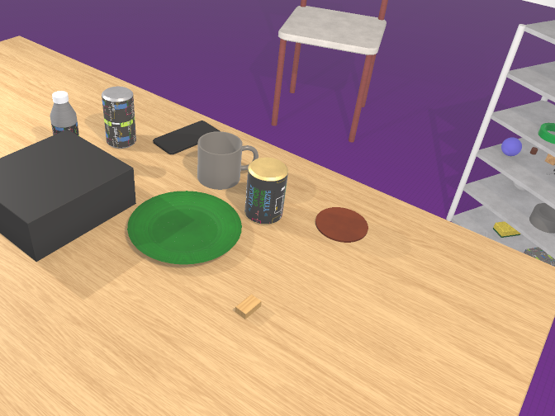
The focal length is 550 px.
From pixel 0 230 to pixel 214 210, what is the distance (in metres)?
0.385

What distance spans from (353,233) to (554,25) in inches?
47.16

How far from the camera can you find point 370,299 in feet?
3.053

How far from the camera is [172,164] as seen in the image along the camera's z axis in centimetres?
118.2

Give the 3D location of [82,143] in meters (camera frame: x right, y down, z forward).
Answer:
(-0.381, -0.126, 1.058)

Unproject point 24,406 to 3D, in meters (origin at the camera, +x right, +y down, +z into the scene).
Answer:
(-0.333, 0.262, 0.711)

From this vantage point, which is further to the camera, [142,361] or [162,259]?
[162,259]

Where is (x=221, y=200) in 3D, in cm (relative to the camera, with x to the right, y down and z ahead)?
(-10.9, -1.5, 107.7)

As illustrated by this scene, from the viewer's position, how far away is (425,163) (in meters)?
2.552

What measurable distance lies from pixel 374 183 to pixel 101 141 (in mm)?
1411

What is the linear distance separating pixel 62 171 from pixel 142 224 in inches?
6.79

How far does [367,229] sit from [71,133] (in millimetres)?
614

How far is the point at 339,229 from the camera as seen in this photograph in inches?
41.76

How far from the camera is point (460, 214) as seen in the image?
2246 millimetres

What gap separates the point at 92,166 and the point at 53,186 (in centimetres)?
8.7

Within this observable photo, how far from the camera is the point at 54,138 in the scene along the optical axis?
106.3 cm

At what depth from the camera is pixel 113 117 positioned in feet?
3.801

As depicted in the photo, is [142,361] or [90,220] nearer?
[142,361]

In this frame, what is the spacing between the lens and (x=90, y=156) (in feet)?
3.366

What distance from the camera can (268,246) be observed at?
100.7 cm
